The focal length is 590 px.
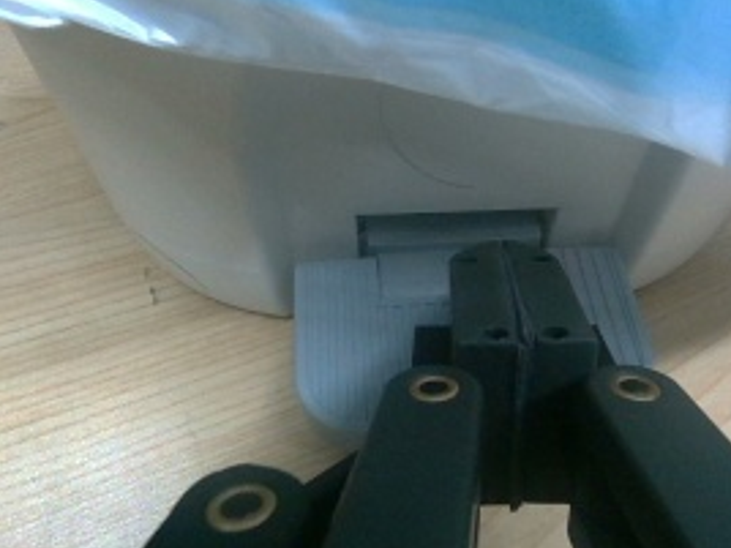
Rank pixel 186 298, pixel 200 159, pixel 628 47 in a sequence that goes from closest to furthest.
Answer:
pixel 628 47 < pixel 200 159 < pixel 186 298

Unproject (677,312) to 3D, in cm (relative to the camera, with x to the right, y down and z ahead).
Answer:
(7.7, 0.9, 13.7)

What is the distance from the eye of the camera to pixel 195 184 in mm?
103

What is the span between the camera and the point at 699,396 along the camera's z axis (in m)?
0.123

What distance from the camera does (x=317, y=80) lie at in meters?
0.086

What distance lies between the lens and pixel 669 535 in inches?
1.91

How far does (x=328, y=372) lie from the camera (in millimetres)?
93

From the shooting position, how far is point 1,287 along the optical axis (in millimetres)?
152

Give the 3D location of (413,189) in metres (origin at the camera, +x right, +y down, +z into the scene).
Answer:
(0.009, -0.015, 0.108)

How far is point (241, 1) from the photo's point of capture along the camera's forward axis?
0.049 metres

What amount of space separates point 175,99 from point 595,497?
77 mm

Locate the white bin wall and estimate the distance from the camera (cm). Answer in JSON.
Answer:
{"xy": [208, 181], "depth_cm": 10.2}

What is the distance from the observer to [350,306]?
0.100 meters

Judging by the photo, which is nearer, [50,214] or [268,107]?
[268,107]

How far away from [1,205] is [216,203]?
9.5 centimetres

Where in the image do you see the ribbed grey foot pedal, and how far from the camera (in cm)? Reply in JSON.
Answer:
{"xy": [336, 339], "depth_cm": 9.6}

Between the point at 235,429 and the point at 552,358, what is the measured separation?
7.4 centimetres

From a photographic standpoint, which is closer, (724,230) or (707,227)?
(707,227)
